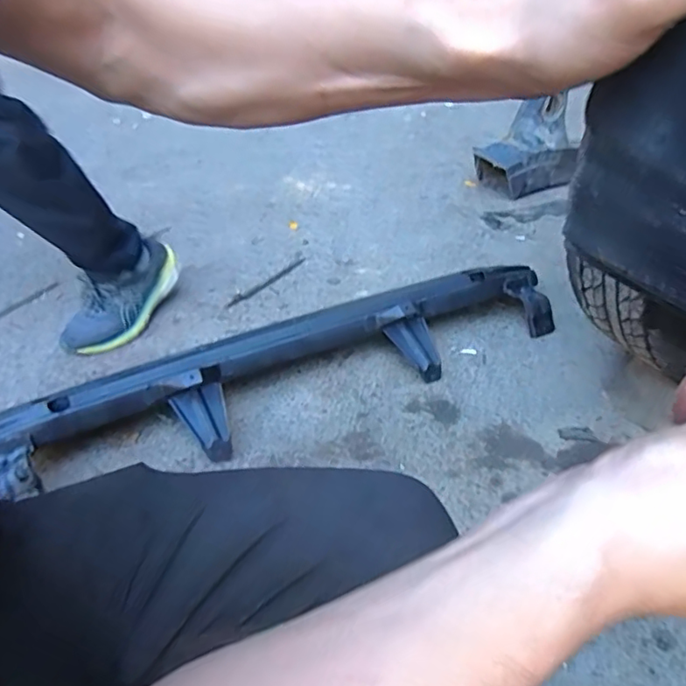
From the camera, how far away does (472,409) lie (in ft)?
3.256

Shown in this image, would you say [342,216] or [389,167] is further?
[389,167]

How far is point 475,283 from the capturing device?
1.163m

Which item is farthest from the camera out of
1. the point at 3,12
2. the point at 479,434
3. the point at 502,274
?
the point at 502,274

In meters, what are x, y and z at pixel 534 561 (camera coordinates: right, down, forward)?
(0.056, 0.064, 0.166)

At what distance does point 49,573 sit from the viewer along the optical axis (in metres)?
0.362

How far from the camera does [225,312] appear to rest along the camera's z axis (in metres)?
1.278

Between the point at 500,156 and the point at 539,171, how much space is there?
0.120m

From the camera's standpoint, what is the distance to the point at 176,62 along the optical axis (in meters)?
0.319

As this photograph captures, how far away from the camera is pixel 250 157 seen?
6.964 ft

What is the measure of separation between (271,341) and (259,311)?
28.4 cm

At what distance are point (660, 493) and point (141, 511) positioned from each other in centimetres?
34.3

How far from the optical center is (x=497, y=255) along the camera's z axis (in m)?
1.464

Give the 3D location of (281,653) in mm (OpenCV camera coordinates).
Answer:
(-19, 97, 176)

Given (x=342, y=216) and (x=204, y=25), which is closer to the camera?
(x=204, y=25)

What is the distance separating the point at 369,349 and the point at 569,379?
1.234 feet

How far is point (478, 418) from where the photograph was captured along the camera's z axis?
97.3 centimetres

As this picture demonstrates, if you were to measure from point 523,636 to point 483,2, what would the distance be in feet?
0.772

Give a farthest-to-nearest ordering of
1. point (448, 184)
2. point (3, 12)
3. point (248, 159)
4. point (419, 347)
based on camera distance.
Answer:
1. point (248, 159)
2. point (448, 184)
3. point (419, 347)
4. point (3, 12)

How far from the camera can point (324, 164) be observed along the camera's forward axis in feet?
6.690

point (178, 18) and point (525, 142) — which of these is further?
point (525, 142)

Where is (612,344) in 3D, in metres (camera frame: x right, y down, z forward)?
(0.518, 0.003, 1.099)

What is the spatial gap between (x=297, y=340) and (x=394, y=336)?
0.600ft
